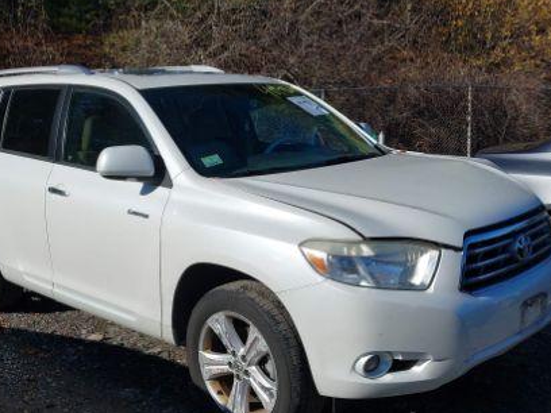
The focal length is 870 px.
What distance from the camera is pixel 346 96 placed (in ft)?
44.9

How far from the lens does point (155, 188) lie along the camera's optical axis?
475cm

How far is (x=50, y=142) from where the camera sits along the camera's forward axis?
5599 millimetres

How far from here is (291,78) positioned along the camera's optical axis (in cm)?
1455

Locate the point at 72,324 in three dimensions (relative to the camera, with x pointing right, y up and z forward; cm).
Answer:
(-150, -87, 632)

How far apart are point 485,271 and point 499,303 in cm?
18

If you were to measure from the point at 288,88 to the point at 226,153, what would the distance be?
3.88 ft

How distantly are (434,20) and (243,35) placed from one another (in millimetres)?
5082

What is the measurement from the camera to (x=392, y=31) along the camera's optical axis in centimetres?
1684

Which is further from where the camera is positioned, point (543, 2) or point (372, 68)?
point (543, 2)

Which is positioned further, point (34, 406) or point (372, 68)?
point (372, 68)

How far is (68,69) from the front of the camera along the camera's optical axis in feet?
19.2

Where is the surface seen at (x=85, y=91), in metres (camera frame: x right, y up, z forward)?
(-1.21, 0.73, 5.51)

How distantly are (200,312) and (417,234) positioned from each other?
1.19 meters

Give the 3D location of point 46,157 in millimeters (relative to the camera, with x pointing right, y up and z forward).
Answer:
(-1486, 321, 5597)

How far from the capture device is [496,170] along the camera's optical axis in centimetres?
528

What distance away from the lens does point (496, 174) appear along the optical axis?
515 cm

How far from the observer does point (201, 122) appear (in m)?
5.10

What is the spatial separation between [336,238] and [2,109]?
3.33 m

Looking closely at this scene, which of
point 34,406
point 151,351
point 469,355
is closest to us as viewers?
point 469,355

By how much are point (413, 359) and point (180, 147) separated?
69.7 inches

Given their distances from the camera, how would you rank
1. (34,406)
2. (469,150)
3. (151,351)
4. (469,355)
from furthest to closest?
(469,150)
(151,351)
(34,406)
(469,355)

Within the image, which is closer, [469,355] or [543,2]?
[469,355]
